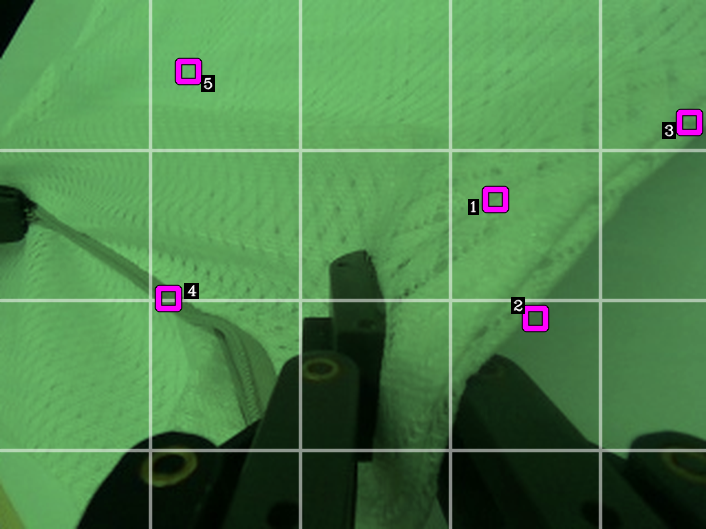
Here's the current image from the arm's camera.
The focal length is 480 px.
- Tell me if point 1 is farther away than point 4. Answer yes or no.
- no
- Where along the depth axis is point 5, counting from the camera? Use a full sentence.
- The depth of point 5 is 24.3 cm.
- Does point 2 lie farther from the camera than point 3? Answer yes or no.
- yes
